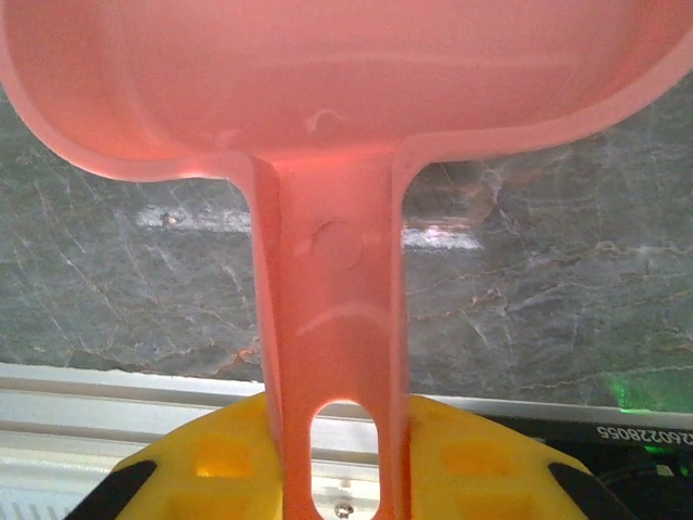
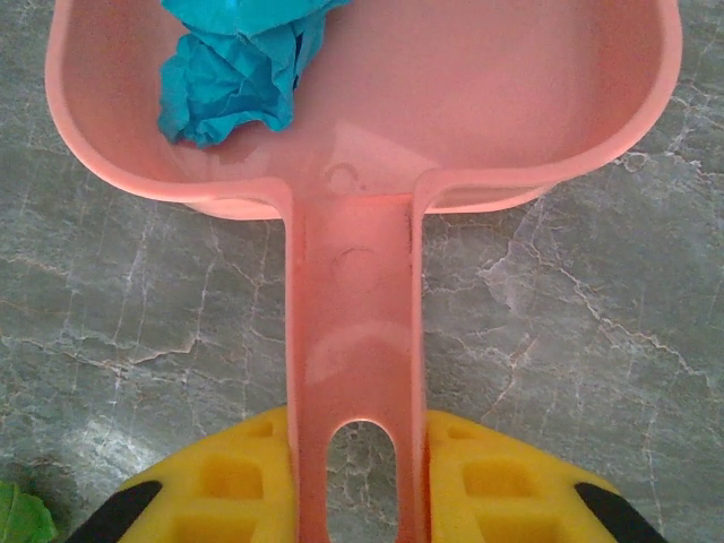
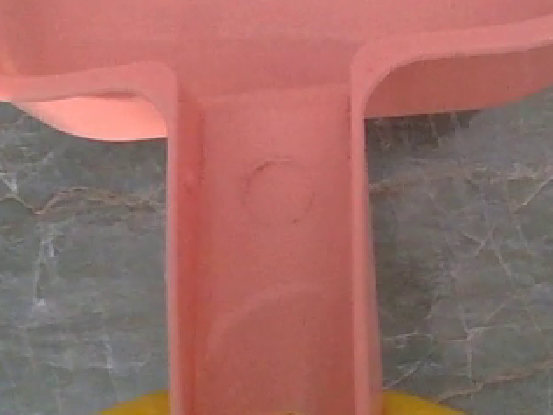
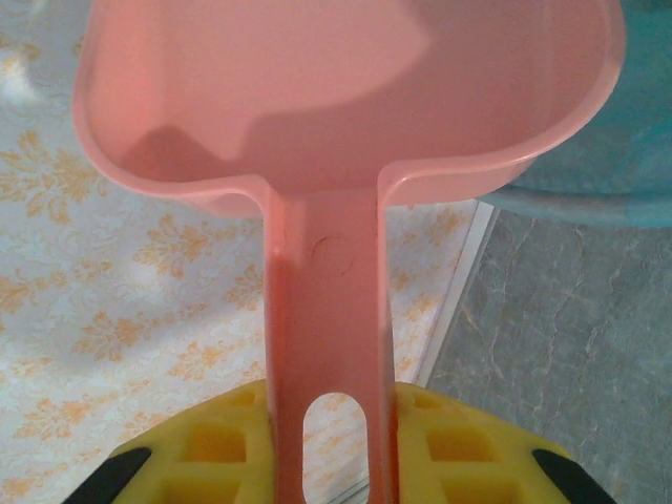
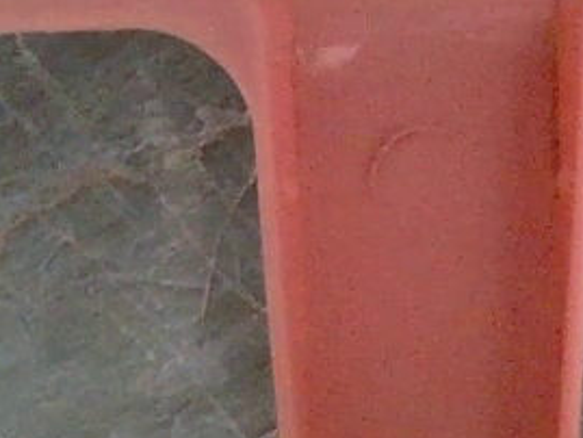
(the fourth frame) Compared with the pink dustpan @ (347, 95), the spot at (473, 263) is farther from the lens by 40.2 cm.
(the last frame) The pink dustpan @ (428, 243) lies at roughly 7.2 cm from the camera.
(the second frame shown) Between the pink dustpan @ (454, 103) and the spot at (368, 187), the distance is 3.4 cm.
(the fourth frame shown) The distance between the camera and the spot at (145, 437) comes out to 6.6 cm.
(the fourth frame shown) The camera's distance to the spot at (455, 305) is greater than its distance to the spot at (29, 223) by 33.2 cm.
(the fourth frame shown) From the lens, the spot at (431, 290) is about 57.6 cm away.
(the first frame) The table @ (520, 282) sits 15.5 cm from the camera.
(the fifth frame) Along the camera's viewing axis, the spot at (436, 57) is 7.0 cm out.
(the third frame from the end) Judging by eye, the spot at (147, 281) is 17.7 cm from the camera.
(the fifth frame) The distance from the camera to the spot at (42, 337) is 11.1 cm.
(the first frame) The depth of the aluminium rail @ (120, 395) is 20.1 cm.
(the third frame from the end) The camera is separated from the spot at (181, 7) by 13.3 cm.
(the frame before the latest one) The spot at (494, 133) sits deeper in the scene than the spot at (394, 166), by 3.5 cm.
